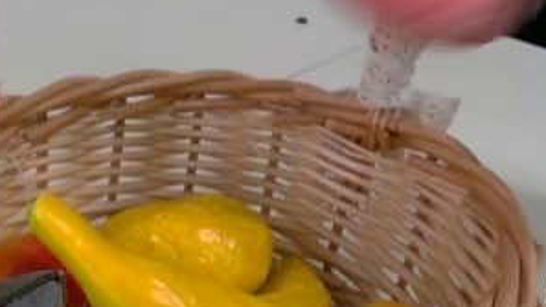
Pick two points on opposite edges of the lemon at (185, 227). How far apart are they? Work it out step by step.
Physical span ≈ 5.5 cm
Endpoints: (132, 208), (272, 258)
Span in pixels = √((272 - 132)² + (258 - 208)²) = 149 px
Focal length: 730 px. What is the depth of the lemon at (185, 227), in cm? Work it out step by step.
Depth = focal length × physical span / span in pixels = 730 × 5.5 / 149 = 26.9 cm
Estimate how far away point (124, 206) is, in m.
0.308
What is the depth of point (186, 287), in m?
0.214
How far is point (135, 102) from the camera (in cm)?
29.2
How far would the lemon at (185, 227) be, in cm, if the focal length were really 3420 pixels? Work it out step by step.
Depth = focal length × physical span / span in pixels = 3420 × 5.5 / 149 = 126.2 cm
